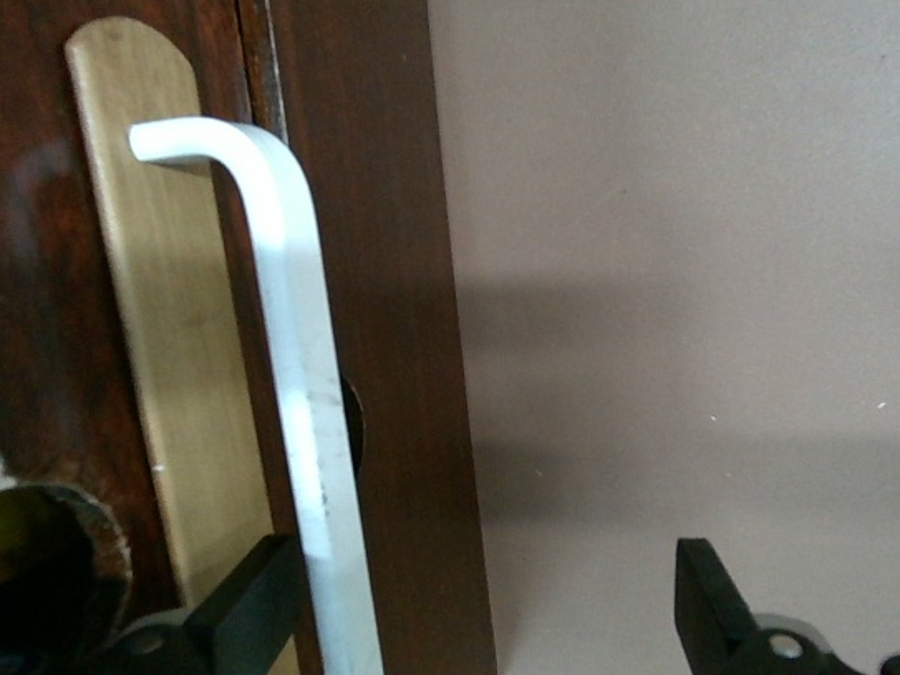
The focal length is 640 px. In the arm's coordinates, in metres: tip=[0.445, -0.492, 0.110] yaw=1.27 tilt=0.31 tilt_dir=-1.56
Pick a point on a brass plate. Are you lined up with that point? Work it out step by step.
Brass plate: pixel (156, 342)
Going straight down, the gripper lands at: (584, 424)
Offset right in the picture ≈ -0.054 m
Offset up in the picture ≈ 0.067 m
Picture right, in the arm's axes = (cos(yaw), sin(yaw)) = (cos(1.27), sin(1.27)) = (0.296, 0.955)
Picture up, in the arm's axes = (-sin(yaw), cos(yaw)) = (-0.955, 0.296)
Move = offset right · picture right + offset up · picture up = -0.054 · (0.296, 0.955) + 0.067 · (-0.955, 0.296) = (-0.080, -0.032) m
Goal = tip + move = (0.445, -0.492) + (-0.080, -0.032) = (0.365, -0.524) m
Distance to move = √((-0.080)² + (-0.032)²) = 0.086 m
Lined up (within 0.02 m)? 0.086 ≥ 0.02, so no
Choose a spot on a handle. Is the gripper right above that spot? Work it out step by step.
Handle: pixel (300, 355)
Going straight down, the gripper lands at: (584, 424)
Offset right in the picture ≈ -0.023 m
Offset up in the picture ≈ 0.064 m
Picture right, in the arm's axes = (cos(yaw), sin(yaw)) = (cos(1.27), sin(1.27)) = (0.296, 0.955)
Picture up, in the arm's axes = (-sin(yaw), cos(yaw)) = (-0.955, 0.296)
Move = offset right · picture right + offset up · picture up = -0.023 · (0.296, 0.955) + 0.064 · (-0.955, 0.296) = (-0.068, -0.003) m
Goal = tip + move = (0.445, -0.492) + (-0.068, -0.003) = (0.377, -0.495) m
Distance to move = √((-0.068)² + (-0.003)²) = 0.068 m
Lined up (within 0.02 m)? 0.068 ≥ 0.02, so no
